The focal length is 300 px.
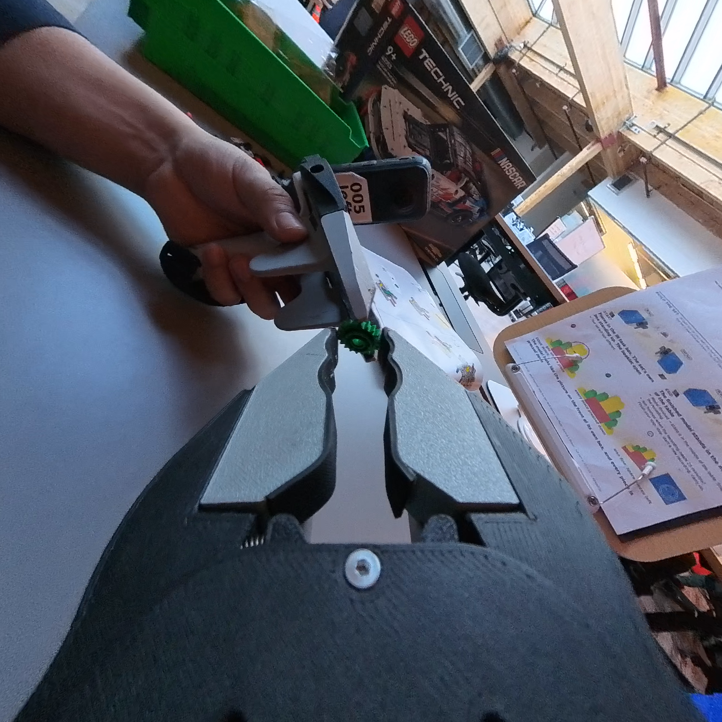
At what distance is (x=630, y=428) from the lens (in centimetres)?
40.3

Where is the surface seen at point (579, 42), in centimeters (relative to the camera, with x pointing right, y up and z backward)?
(332.3, 484.2, -460.3)

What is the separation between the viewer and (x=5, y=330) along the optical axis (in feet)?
0.487

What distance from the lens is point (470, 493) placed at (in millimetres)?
66

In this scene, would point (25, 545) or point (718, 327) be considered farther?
point (718, 327)

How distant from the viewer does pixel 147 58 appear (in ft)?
1.194

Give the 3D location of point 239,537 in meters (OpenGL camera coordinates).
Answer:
(-0.023, -0.034, -0.058)

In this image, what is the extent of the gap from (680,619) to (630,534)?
1.724m

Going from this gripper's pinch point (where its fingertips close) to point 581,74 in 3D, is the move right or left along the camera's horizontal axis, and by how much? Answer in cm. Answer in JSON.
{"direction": "right", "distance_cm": 358.2}

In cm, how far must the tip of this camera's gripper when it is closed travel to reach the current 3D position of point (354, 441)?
14.1

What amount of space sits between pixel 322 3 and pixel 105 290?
11.556ft

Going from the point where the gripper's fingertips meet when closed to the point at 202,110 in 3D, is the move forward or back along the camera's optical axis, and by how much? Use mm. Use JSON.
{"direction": "forward", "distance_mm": 237}

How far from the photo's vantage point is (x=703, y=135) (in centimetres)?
468.6

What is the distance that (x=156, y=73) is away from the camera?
0.363 meters

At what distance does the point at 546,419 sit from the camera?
0.422 metres

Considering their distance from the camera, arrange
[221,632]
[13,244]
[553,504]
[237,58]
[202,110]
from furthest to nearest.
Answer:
[202,110], [237,58], [13,244], [553,504], [221,632]

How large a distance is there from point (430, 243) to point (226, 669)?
79.7cm

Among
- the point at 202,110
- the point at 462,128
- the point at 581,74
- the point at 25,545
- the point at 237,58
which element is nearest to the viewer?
the point at 25,545

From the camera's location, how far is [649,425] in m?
0.398

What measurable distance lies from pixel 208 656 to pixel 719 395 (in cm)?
59.5

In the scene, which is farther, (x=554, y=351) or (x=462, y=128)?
(x=462, y=128)

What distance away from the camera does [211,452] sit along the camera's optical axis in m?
0.075

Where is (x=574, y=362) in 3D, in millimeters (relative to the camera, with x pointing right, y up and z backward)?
(318, -3, -451)

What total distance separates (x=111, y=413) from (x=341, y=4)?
117.13 inches

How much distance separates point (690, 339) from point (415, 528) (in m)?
0.478

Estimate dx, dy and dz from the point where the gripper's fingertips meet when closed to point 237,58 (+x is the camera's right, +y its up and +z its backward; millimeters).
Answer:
(-149, 352, -213)

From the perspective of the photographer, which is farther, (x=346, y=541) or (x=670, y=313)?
(x=670, y=313)
